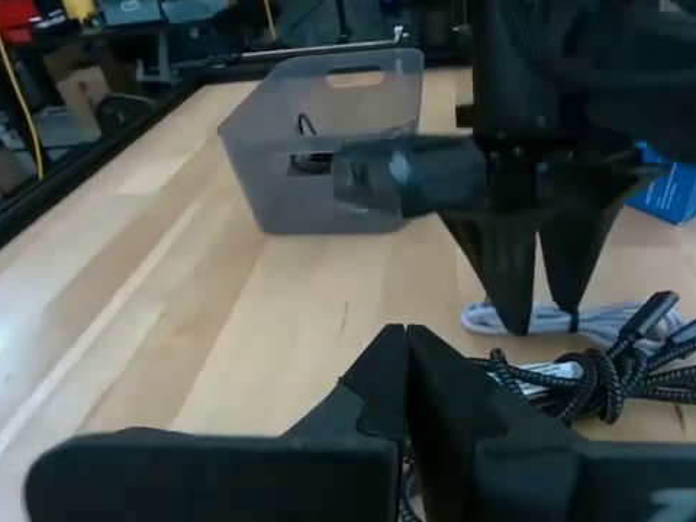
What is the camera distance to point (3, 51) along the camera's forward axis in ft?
6.492

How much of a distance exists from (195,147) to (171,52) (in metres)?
2.702

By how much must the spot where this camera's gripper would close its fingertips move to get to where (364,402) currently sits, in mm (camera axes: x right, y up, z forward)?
(-11, 0, -42)

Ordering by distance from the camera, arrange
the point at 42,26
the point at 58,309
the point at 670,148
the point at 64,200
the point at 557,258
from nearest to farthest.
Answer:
the point at 670,148 < the point at 557,258 < the point at 58,309 < the point at 64,200 < the point at 42,26

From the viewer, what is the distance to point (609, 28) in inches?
6.16

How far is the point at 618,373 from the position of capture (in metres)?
0.201

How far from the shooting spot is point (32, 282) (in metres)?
0.358

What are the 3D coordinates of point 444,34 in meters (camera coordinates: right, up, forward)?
(0.135, 0.317, 0.652)

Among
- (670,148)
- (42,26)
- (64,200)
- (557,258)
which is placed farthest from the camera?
(42,26)

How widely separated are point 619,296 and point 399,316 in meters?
0.130

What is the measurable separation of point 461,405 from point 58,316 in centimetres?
33.4

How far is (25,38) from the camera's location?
2026 mm

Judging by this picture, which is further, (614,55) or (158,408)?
(158,408)

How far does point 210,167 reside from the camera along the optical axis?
0.489m

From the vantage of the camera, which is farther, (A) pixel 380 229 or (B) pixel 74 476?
(A) pixel 380 229

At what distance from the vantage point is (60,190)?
1.540 feet

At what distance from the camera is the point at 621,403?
191 mm

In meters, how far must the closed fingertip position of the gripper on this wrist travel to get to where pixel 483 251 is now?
0.113

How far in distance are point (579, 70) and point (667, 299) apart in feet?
0.382

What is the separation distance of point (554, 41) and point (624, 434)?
0.548 ft

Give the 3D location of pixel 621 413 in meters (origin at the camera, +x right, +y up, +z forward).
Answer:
(0.126, -0.070, 0.210)

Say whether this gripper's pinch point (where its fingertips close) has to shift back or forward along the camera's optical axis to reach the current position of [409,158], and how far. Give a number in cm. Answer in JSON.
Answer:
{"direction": "forward", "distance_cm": 4.7}

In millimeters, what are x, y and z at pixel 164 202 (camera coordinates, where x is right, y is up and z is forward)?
(-169, 54, 438)

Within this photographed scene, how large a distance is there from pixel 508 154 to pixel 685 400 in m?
0.134

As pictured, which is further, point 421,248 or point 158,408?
point 421,248

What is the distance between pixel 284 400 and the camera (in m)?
0.243

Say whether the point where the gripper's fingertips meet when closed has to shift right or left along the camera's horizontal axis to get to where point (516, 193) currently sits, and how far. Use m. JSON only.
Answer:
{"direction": "right", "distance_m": 0.051}
